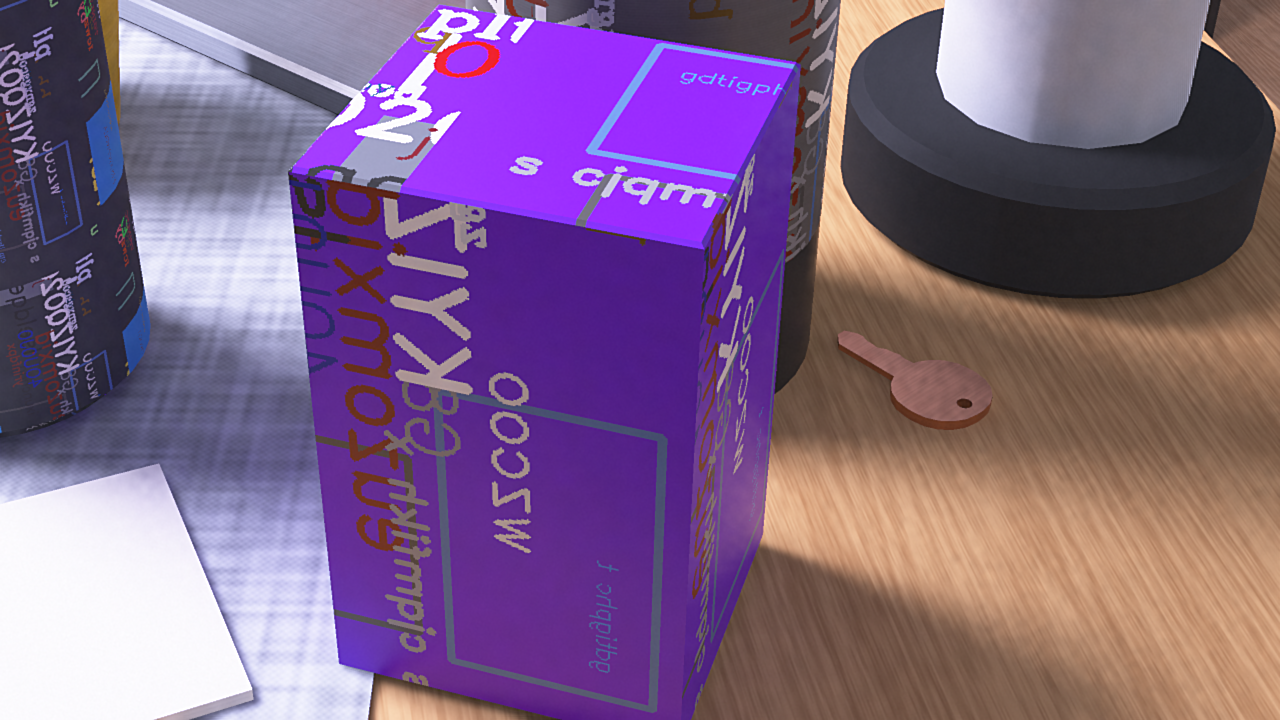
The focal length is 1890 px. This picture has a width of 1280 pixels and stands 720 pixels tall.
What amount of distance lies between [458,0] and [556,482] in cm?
31.4

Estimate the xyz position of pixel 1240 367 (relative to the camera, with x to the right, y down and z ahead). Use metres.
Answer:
(0.157, 0.002, 0.494)

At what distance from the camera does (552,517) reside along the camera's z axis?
35.5 cm

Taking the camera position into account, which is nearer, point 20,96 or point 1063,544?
point 20,96

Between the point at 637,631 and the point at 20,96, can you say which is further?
the point at 20,96

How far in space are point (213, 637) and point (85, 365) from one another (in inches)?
3.49

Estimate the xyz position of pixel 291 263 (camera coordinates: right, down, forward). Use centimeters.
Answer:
(-9.6, -2.7, 52.0)

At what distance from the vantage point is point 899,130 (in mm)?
520

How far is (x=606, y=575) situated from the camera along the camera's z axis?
14.14 inches

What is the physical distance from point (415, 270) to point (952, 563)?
162 millimetres

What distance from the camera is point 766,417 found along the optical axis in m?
0.405

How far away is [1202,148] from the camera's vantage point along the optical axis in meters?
0.516

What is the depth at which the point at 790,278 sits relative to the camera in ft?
1.516

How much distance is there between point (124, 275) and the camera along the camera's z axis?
45.8 cm

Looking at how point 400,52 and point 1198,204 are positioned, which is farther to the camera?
point 1198,204

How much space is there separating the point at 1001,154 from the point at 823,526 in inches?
5.11

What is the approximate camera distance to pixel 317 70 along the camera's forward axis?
58.5 centimetres

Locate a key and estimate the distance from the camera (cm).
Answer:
(925, 385), 48.0 cm
